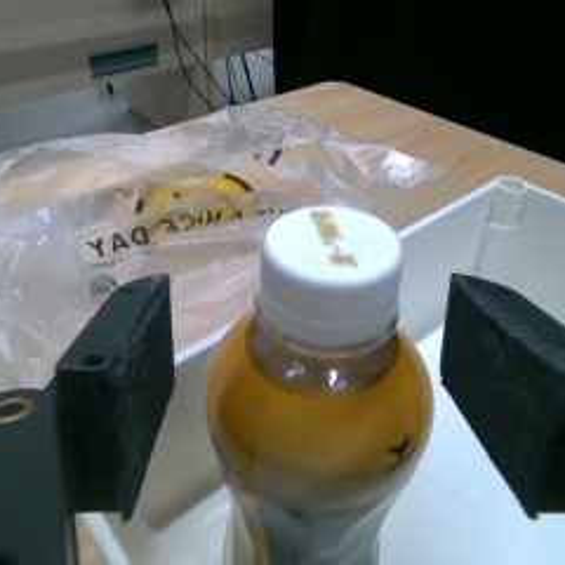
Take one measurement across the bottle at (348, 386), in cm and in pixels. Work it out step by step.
Actual size: about 4.3 cm
Edges: (208, 386), (429, 386)
Size in pixels = 429 - 208 = 221 px
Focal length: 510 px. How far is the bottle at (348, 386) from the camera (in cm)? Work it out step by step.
Depth = focal length * actual size / size in pixels = 510 * 4.3 / 221 = 9.9 cm
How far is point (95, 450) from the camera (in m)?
0.073
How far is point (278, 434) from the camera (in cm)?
11.0
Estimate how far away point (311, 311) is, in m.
0.101
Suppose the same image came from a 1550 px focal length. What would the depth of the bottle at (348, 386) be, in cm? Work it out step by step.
Depth = focal length * actual size / size in pixels = 1550 * 4.3 / 221 = 30.2 cm
